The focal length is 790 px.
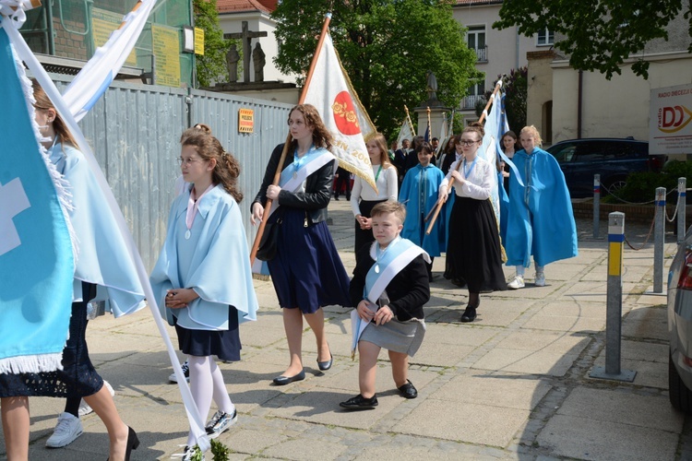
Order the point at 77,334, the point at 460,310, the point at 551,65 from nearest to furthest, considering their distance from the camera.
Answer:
the point at 77,334 → the point at 460,310 → the point at 551,65

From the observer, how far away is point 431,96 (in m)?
25.5

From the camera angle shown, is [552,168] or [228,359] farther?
[552,168]

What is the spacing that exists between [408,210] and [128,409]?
18.2 ft

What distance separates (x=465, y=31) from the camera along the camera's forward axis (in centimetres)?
4066

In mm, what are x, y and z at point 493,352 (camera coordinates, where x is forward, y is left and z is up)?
(6207, -1155, -959)

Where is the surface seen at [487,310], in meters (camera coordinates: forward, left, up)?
(7.88, -1.41, -0.79)

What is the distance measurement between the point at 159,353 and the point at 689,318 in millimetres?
3991

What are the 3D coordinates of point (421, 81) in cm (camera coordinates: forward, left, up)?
(3572, -340, 673)

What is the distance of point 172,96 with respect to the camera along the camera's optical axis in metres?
8.94

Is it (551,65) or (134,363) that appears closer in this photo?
(134,363)

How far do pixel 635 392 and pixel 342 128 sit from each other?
9.19ft

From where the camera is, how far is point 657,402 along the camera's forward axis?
490cm

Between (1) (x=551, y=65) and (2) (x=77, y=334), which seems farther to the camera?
(1) (x=551, y=65)

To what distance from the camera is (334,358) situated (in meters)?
6.13

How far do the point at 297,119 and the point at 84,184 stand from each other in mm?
2044

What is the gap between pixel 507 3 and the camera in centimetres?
1705

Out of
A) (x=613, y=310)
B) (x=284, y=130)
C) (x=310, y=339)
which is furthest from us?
(x=284, y=130)

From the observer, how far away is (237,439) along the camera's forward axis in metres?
4.33

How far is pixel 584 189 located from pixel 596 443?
16.5m

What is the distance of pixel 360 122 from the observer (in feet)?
21.1

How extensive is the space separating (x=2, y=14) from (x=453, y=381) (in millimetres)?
3664

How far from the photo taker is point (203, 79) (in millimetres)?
41438
